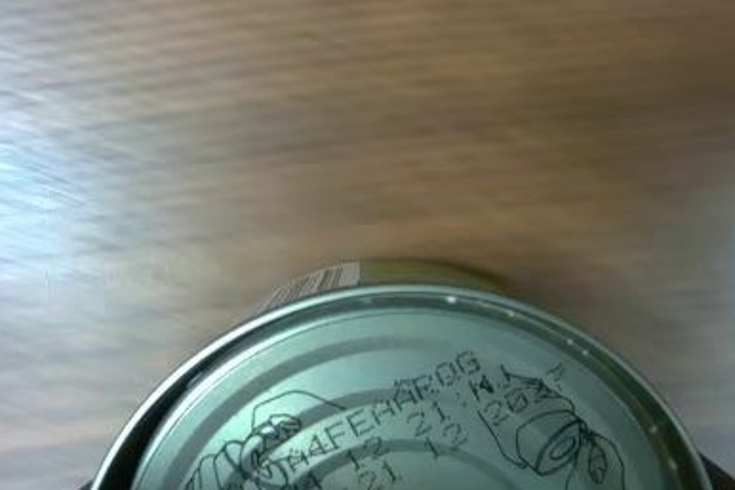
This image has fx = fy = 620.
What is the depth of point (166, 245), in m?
0.098
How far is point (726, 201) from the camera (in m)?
0.102
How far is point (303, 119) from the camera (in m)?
0.097
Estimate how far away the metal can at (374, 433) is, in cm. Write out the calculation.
Physical span ≈ 6.7 cm
Opposite edges: (122, 433), (684, 433)
Span in the image = 684 − 122 = 562 px
Depth = focal length × physical span ÷ span in the image = 620 × 6.7 ÷ 562 = 7.4 cm
